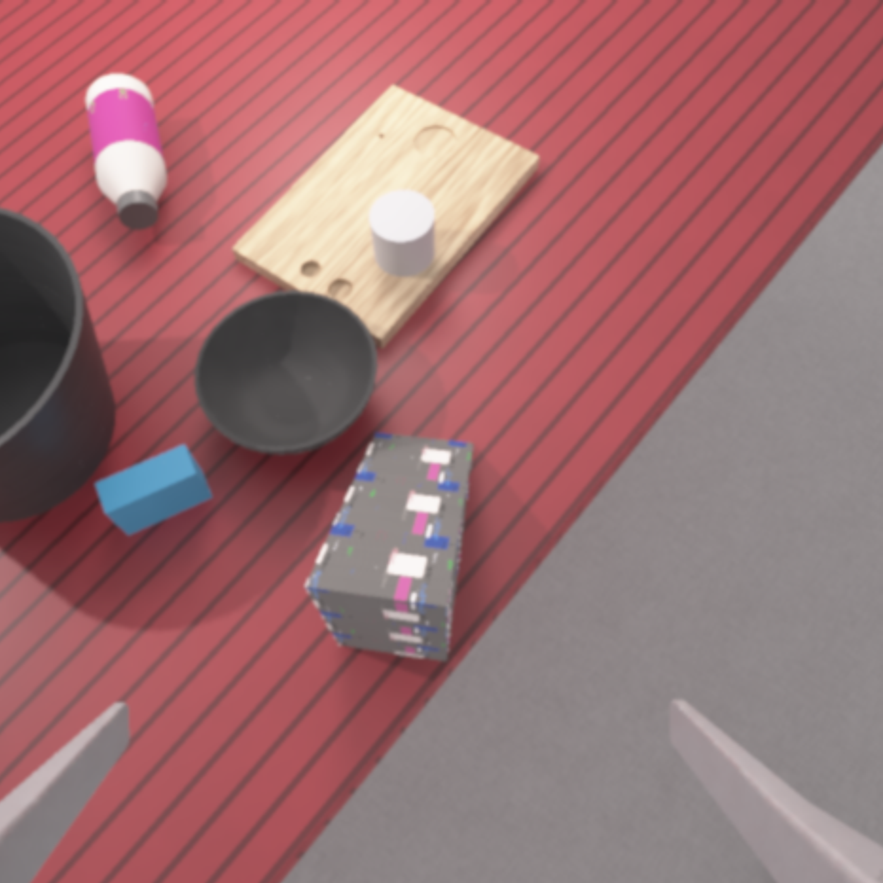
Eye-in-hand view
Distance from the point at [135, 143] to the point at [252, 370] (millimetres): 209
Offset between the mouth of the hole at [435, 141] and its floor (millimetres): 3
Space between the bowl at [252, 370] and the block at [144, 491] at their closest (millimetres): 22
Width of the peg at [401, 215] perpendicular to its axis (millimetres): 46
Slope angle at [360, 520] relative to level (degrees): 42
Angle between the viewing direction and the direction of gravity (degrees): 25
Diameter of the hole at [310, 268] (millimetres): 16
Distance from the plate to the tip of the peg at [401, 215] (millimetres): 40
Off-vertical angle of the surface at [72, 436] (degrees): 12
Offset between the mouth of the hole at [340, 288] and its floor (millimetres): 6
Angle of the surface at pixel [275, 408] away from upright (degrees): 90
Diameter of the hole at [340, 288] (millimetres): 19
